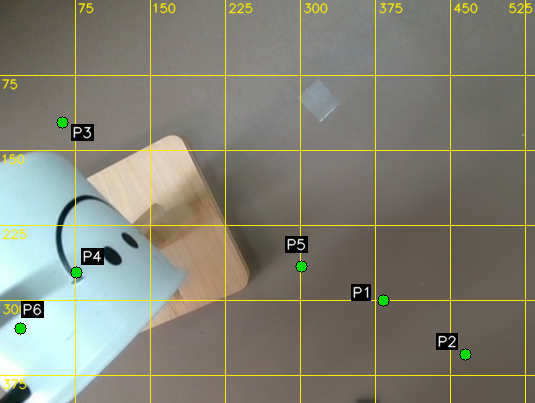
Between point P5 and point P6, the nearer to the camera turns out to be point P6.
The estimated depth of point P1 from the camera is 45 cm.
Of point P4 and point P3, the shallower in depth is point P4.
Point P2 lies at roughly 45 cm from the camera.
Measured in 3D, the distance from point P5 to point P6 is 31 cm.
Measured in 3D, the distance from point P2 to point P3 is 45 cm.
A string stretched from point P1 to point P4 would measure 33 cm.
